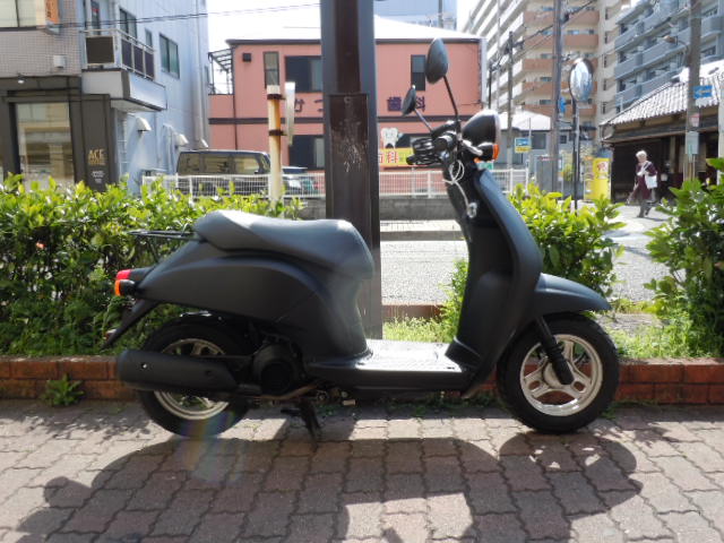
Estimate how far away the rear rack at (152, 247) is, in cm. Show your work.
Edges: (129, 234), (193, 234)
Physical size ≈ 20.7 cm
Apparent size = 193 - 129 = 64 px
Focal length ≈ 590 px
Depth = focal length × physical size / apparent size = 590 × 20.7 / 64 = 190.8 cm
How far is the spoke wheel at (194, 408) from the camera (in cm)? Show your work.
Edges: (193, 321), (193, 438)
Physical size ≈ 38.6 cm
Apparent size = 438 - 321 = 117 px
Depth = focal length × physical size / apparent size = 590 × 38.6 / 117 = 194.6 cm
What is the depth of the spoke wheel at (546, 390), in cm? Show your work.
Edges: (496, 375), (619, 375)
Physical size ≈ 39.6 cm
Apparent size = 619 - 496 = 123 px
Depth = focal length × physical size / apparent size = 590 × 39.6 / 123 = 190.0 cm
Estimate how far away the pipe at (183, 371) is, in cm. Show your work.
Edges: (115, 366), (236, 383)
Physical size ≈ 37.6 cm
Apparent size = √((236 - 115)² + (383 - 366)²) = 122 px
Depth = focal length × physical size / apparent size = 590 × 37.6 / 122 = 181.8 cm
